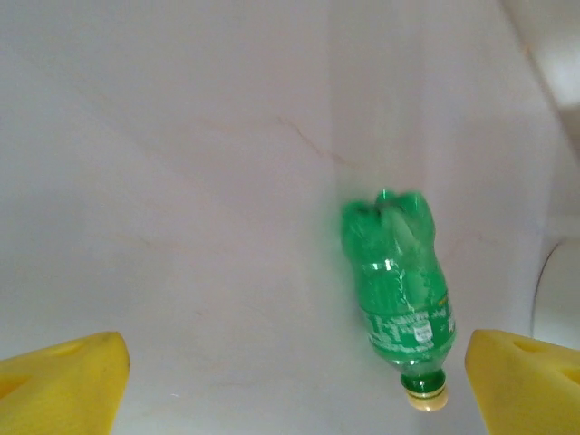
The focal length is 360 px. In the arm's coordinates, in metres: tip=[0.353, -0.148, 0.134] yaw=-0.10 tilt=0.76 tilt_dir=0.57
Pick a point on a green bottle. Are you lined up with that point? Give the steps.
Green bottle: pixel (387, 233)
Where the gripper would land if lowered vertically: (164, 283)
Offset right in the image ≈ 0.117 m
Offset up in the image ≈ 0.023 m
Image right, in the arm's axes = (cos(yaw), sin(yaw)) = (cos(-0.10), sin(-0.10)) = (0.995, -0.100)
Image up, in the arm's axes = (-sin(yaw), cos(yaw)) = (0.100, 0.995)
Move = offset right × image right + offset up × image up = 0.117 × (0.995, -0.100) + 0.023 × (0.100, 0.995) = (0.119, 0.011) m
Target = tip + move = (0.353, -0.148) + (0.119, 0.011) = (0.472, -0.137) m
Distance to move = √(0.119² + 0.011²) = 0.120 m
Lined up (within 0.02 m)? 0.120 ≥ 0.02, so no
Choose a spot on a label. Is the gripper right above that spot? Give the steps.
Label: pixel (411, 333)
Where the gripper would land if lowered vertically: (164, 283)
Offset right in the image ≈ 0.133 m
Offset up in the image ≈ -0.039 m
Image right, in the arm's axes = (cos(yaw), sin(yaw)) = (cos(-0.10), sin(-0.10)) = (0.995, -0.100)
Image up, in the arm's axes = (-sin(yaw), cos(yaw)) = (0.100, 0.995)
Move = offset right × image right + offset up × image up = 0.133 × (0.995, -0.100) + (-0.039) × (0.100, 0.995) = (0.128, -0.052) m
Target = tip + move = (0.353, -0.148) + (0.128, -0.052) = (0.481, -0.200) m
Distance to move = √(0.128² + (-0.052)²) = 0.138 m
Lined up (within 0.02 m)? 0.138 ≥ 0.02, so no
